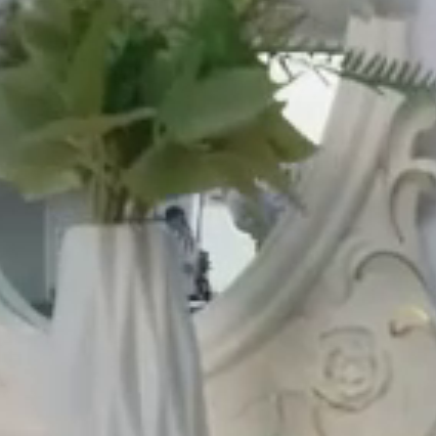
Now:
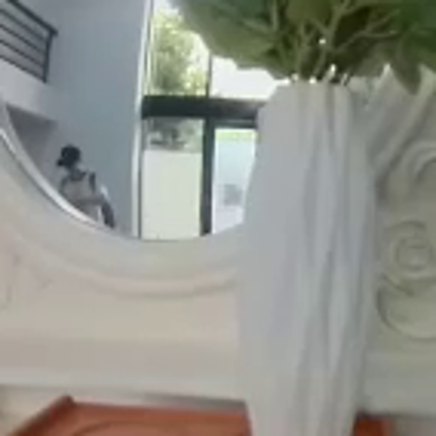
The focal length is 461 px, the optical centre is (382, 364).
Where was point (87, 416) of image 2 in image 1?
out of view
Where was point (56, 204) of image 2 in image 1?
[14, 308]
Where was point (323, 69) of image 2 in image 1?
[121, 198]
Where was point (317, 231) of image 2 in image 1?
[100, 410]
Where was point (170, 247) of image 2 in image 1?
hidden
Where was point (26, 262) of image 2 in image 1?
out of view
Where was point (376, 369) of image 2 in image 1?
out of view
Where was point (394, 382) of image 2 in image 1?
out of view
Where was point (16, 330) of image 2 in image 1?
out of view
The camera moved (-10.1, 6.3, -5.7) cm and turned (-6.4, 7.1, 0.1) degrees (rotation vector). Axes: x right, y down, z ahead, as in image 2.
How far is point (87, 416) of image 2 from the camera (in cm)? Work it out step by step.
Match in image 1: out of view, so can't triangulate
Depth ~ 29.7 cm
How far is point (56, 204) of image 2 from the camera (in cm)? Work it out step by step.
Match in image 1: (14, 308)
Lens distortion: too large to triangulate
Depth ~ 39.8 cm
